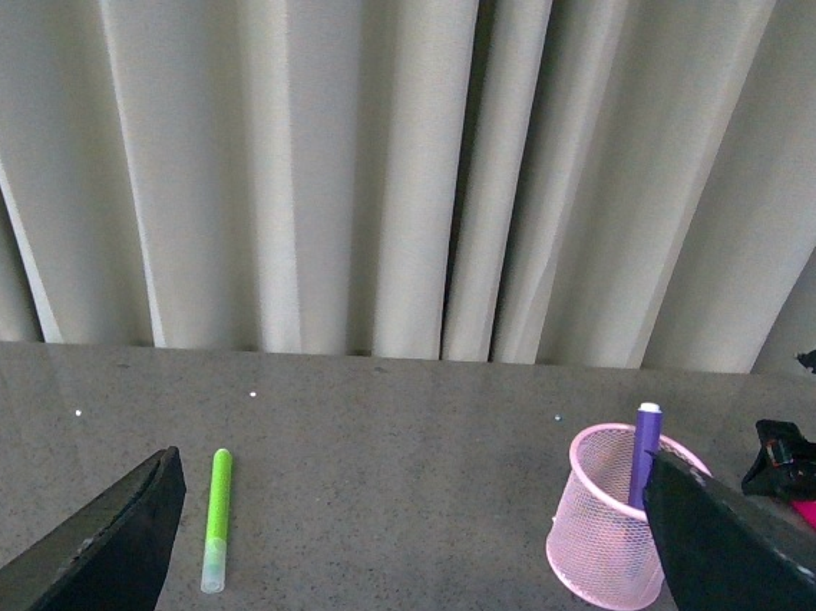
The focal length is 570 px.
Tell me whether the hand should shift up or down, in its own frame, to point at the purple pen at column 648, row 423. Shift down.
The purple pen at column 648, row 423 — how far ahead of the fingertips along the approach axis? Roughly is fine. 24 centimeters along the approach axis.
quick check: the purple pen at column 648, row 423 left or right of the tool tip For the purple pen at column 648, row 423, it's right.
